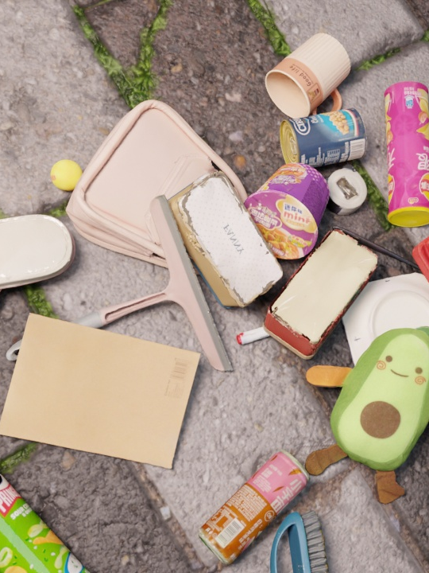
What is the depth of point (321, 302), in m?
0.952
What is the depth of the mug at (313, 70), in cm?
108.6
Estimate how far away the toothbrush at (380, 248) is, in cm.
108.4
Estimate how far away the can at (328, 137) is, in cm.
105.9
